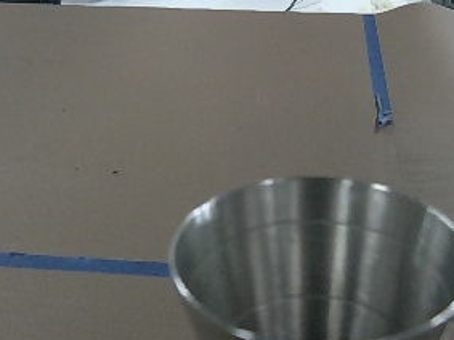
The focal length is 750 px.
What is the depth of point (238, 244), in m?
0.174
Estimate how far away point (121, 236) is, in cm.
33.6
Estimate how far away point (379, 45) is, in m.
0.590
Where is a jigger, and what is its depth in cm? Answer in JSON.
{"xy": [321, 286], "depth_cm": 17.9}
